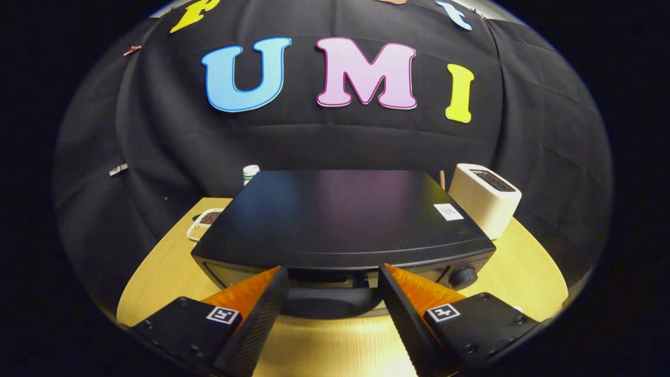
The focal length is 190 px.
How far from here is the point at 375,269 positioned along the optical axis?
0.14 meters

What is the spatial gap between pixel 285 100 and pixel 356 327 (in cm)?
70.9

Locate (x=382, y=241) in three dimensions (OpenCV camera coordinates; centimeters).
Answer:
(4.4, 5.7, 16.9)

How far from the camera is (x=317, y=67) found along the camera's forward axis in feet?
1.71

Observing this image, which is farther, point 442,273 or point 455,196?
point 455,196

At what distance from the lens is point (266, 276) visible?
12.1 cm

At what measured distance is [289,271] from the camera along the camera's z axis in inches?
5.68

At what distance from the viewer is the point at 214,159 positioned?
0.64 metres

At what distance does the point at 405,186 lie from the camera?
268 mm

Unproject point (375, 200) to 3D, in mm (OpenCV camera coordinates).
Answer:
(50, 16, 235)

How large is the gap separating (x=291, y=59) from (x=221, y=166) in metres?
0.52

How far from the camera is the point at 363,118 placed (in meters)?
0.63

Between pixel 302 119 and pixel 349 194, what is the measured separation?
18.72 inches

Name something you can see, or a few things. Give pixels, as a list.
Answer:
- wooden table (520, 275)

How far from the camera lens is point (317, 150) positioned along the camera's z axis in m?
0.67

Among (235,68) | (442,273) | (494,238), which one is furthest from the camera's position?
(235,68)

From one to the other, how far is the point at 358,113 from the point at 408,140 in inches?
8.83

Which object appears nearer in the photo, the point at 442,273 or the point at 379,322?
the point at 442,273
